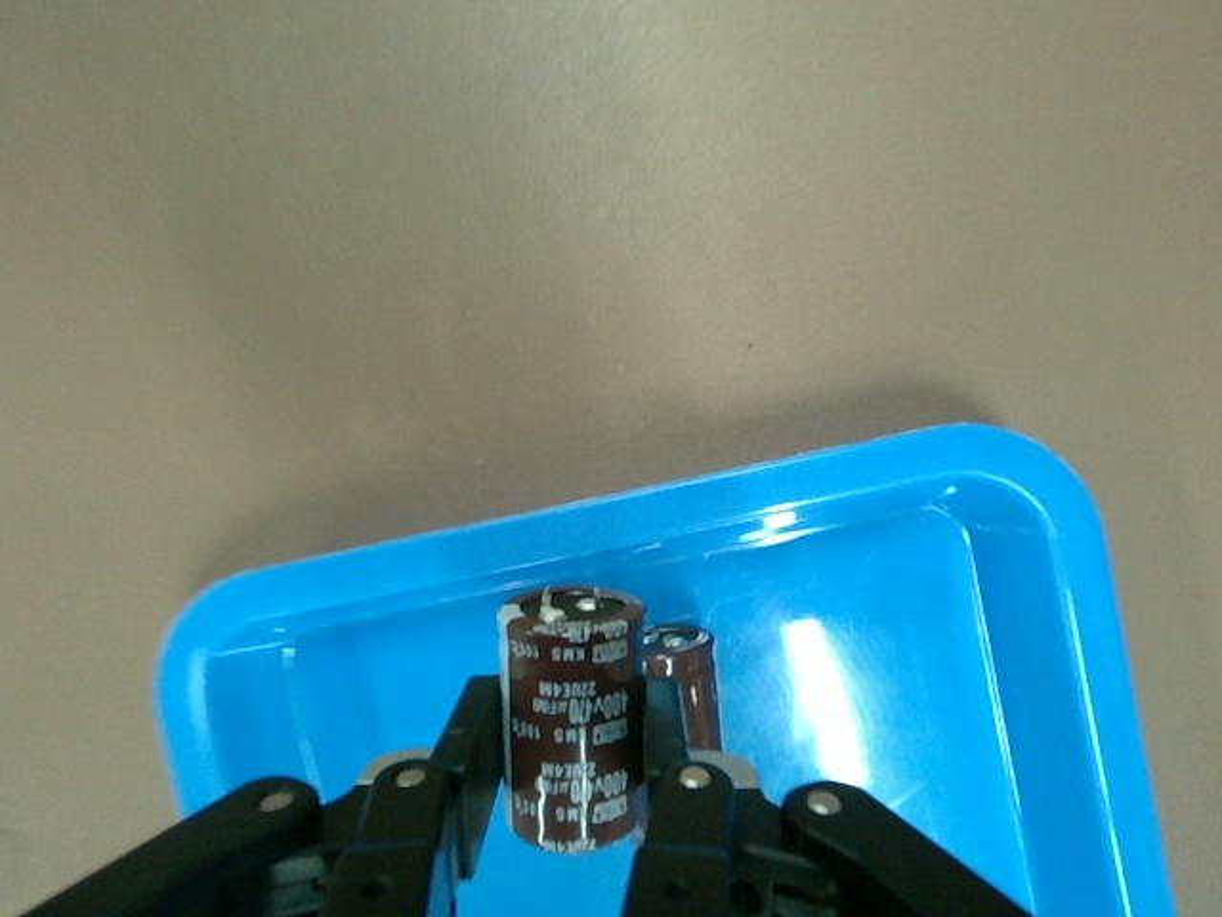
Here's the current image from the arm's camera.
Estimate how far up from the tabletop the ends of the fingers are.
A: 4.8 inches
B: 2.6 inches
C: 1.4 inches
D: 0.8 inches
B
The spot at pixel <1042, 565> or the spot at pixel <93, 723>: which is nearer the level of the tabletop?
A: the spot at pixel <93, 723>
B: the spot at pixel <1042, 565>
A
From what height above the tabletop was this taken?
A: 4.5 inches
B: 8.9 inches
B
